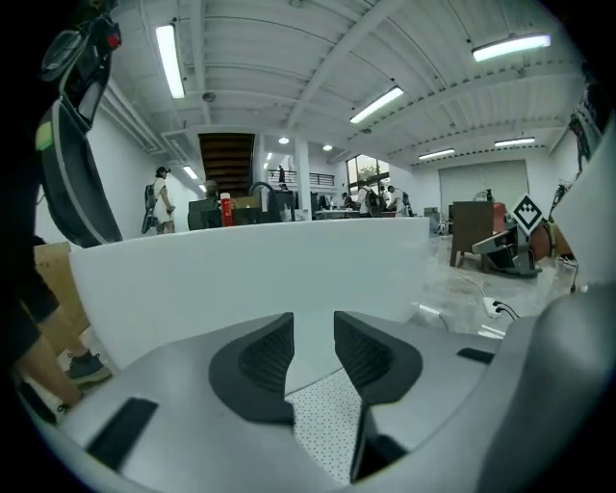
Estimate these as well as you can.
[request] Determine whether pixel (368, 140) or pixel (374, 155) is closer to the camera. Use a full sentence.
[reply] Between pixel (368, 140) and pixel (374, 155), the lens is nearest to pixel (368, 140).
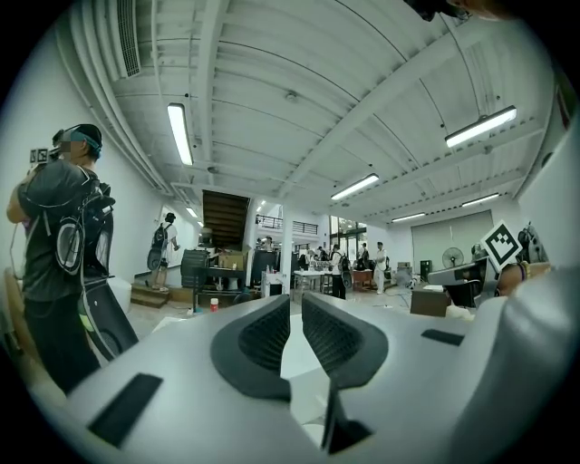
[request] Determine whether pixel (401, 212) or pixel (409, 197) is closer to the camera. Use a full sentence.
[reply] Between pixel (401, 212) and pixel (409, 197), the lens is nearest to pixel (409, 197).
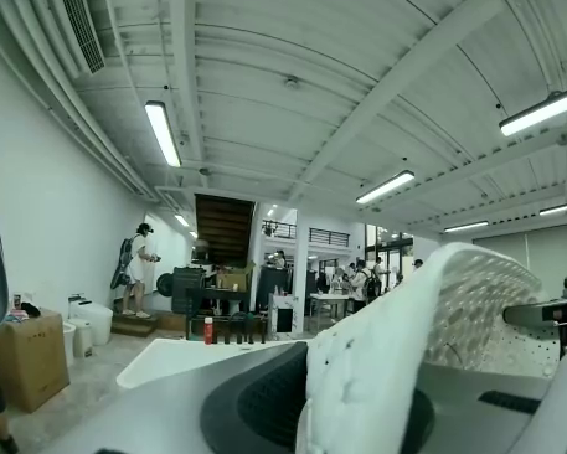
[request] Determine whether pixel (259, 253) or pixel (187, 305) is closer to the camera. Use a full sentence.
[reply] Between pixel (259, 253) and pixel (187, 305), the lens is nearest to pixel (187, 305).
